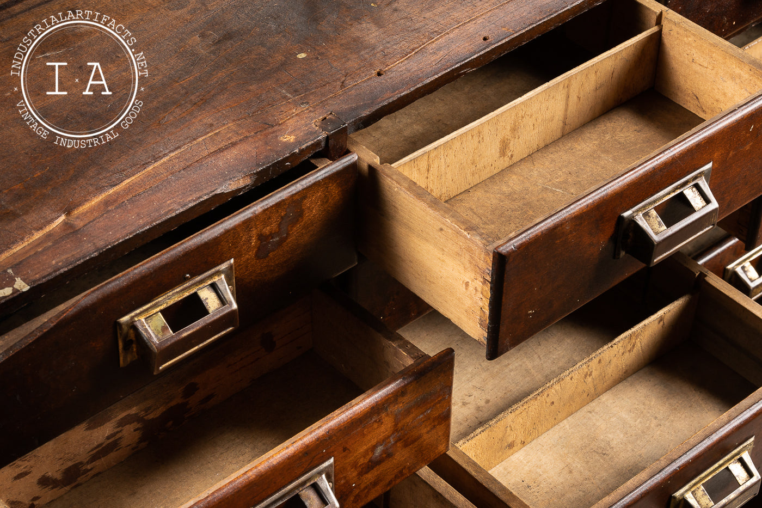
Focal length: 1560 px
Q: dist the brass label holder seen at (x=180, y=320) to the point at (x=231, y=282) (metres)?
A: Looks like 0.036m.
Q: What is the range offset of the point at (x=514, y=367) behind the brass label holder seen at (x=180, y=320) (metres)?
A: The gap is 0.276m.
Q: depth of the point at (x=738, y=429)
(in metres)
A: Somewhere near 0.945m.
